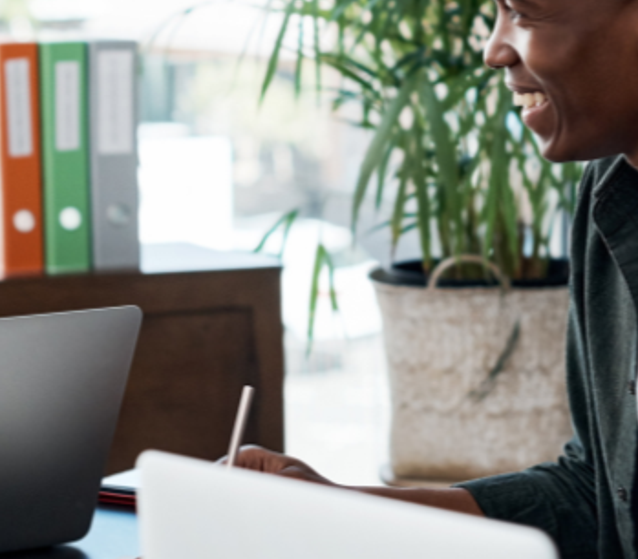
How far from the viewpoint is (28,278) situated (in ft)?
8.66

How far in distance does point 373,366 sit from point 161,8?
3.24 ft

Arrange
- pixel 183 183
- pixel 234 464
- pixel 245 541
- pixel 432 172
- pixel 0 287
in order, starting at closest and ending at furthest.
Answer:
pixel 245 541 → pixel 234 464 → pixel 0 287 → pixel 432 172 → pixel 183 183

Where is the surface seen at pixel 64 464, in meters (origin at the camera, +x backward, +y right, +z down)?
(-1.41, -0.21, 0.15)

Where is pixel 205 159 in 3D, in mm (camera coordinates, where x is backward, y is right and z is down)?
(-3849, -252, -268)

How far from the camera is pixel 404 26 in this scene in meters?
3.26

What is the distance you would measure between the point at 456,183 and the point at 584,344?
1.42 metres

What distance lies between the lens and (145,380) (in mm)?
2714

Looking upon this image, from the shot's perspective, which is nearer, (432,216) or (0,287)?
(0,287)

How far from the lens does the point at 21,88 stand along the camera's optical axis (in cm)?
266

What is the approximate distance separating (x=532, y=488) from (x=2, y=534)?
48 centimetres

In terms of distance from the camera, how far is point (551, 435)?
323 centimetres

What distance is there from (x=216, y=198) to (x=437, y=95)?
85cm

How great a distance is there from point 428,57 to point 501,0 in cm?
161

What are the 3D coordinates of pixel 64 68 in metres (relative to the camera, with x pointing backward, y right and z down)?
(-2.66, -0.39, -0.32)

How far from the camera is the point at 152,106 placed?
3.81 metres

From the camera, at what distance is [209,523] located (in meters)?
0.76

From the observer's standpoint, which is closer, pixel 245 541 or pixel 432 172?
pixel 245 541

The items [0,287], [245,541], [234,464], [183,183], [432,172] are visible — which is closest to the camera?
[245,541]

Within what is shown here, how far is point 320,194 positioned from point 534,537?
3320 millimetres

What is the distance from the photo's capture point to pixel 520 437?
324 cm

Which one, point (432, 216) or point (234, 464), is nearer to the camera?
point (234, 464)

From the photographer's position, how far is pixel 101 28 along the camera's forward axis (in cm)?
370
